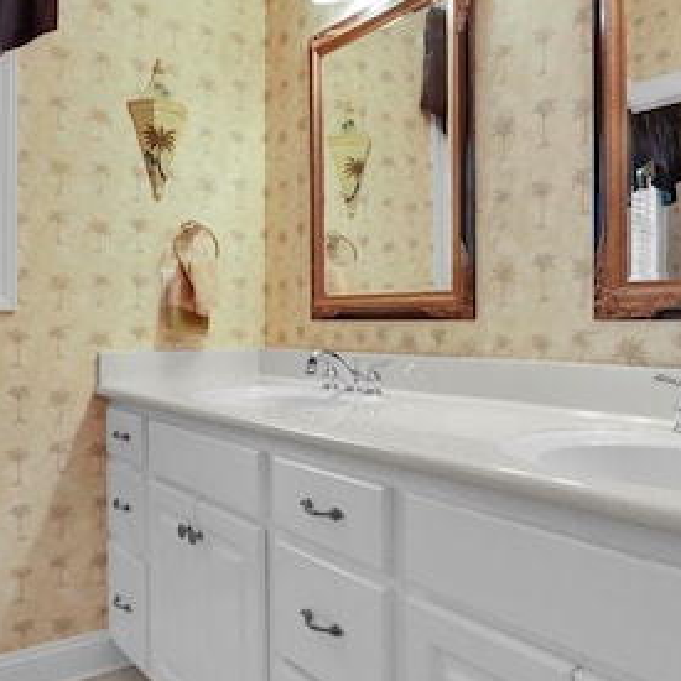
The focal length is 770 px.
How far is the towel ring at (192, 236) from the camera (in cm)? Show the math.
Opposite edges: (172, 241), (219, 241)
True size ≈ 15.1 cm
Apparent size = 219 - 172 = 47 px
Distance = focal length × true size / apparent size = 770 × 15.1 / 47 = 247.4 cm
